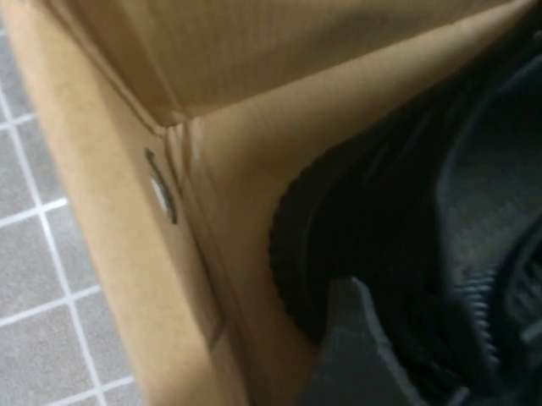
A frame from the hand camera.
Where along the depth axis is the spot at (339, 245), counting from the camera? 161 mm
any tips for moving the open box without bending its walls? support it from underneath
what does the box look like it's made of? It looks like brown cardboard.
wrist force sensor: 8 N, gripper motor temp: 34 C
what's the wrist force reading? The wrist force sensor reads 8 N.
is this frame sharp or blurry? blurry, soft focus
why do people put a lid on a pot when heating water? It traps heat so the water boils faster.
